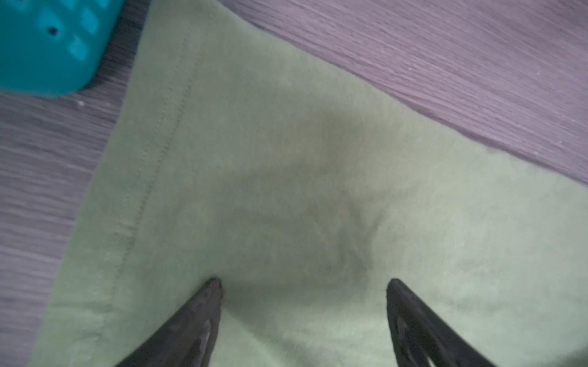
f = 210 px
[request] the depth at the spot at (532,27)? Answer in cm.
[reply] Around 14.5 cm.
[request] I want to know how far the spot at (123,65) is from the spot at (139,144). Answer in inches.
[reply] Roughly 1.4 in.
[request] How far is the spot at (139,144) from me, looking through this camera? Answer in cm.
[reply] Somewhere near 9.3 cm.
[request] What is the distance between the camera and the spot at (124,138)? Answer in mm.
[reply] It's 92 mm away.
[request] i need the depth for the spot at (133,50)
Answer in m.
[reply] Close to 0.094 m.
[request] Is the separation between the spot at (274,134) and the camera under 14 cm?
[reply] yep
